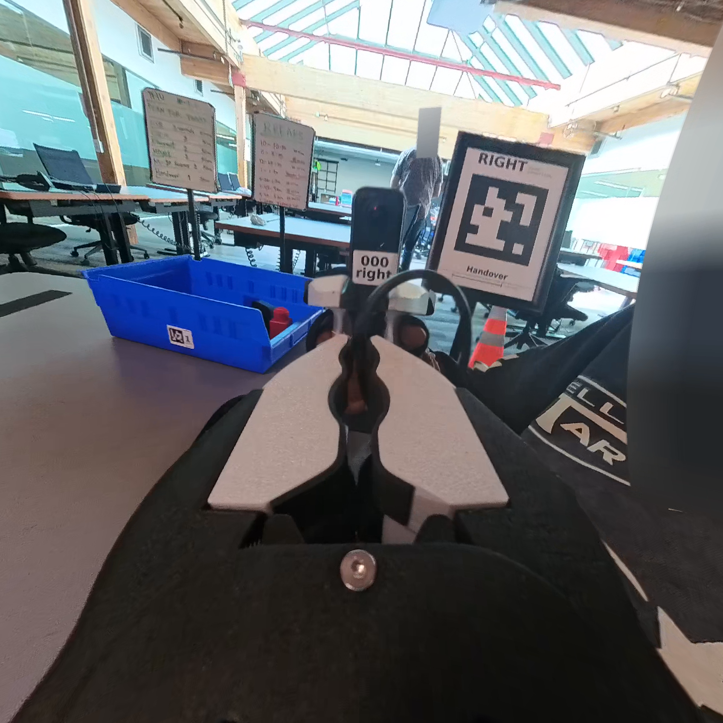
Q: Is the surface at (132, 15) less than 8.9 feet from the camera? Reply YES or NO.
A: NO.
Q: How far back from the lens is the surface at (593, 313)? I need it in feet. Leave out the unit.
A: 10.5
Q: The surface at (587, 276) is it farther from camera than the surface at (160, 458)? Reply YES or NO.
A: YES.
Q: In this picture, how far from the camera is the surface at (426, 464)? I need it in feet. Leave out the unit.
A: 0.2
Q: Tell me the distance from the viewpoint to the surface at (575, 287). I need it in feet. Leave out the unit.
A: 7.6
